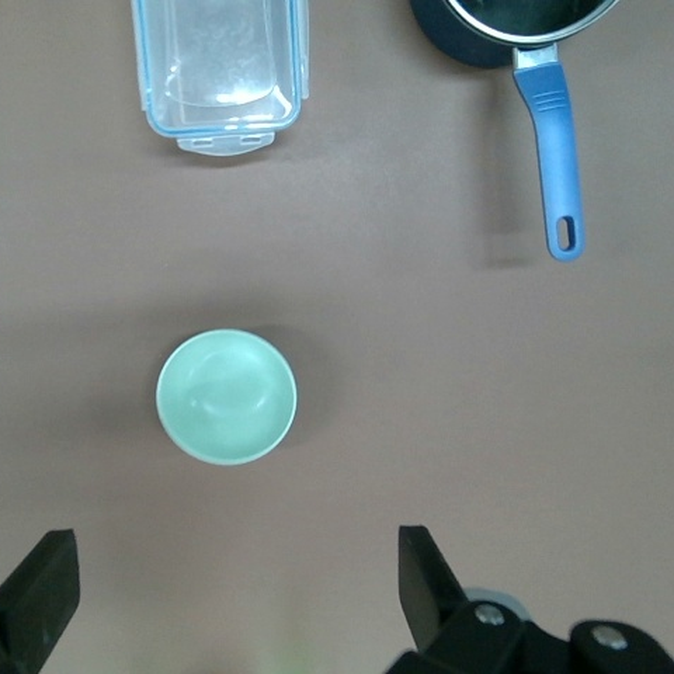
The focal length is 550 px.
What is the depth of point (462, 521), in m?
0.595
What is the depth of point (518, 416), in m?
0.571
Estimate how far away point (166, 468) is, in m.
0.588
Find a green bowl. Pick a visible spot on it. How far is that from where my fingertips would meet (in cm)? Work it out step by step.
Where the fingertips would meet: at (238, 537), depth ≈ 16.4 cm
Green bowl: at (225, 392), depth ≈ 56.6 cm
Forward = object depth - fingertip depth = 56.6 - 16.4 = 40.2 cm
Right of the fingertips ≈ -4.0 cm
Down from the fingertips ≈ -0.4 cm
Total distance = √(forward² + right² + down²) = √(40.2² + (-4.0)² + (-0.4)²) = 40.4 cm
